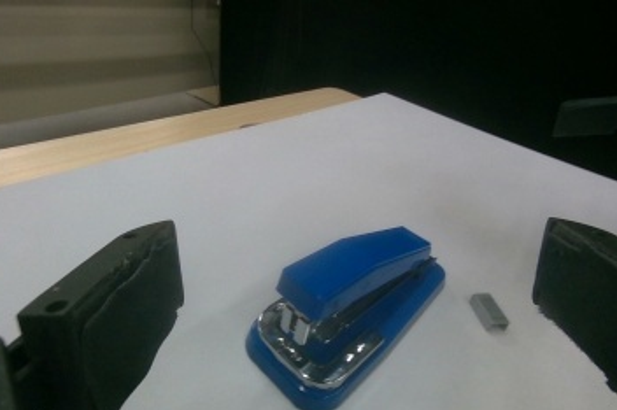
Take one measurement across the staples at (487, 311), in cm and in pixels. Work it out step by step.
Real size ≈ 2.6 cm
Edge pixels: (475, 293), (500, 330)
Size in pixels = √((500 − 475)² + (330 − 293)²) = 45 px
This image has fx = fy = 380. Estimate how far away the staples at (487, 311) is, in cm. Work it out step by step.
Depth = focal length × real size ÷ size in pixels = 380 × 2.6 ÷ 45 = 22.0 cm
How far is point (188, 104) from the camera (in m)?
1.614
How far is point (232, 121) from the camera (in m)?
0.469
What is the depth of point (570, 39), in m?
0.652
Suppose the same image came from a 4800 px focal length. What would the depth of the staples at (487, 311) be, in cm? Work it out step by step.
Depth = focal length × real size ÷ size in pixels = 4800 × 2.6 ÷ 45 = 277.3 cm
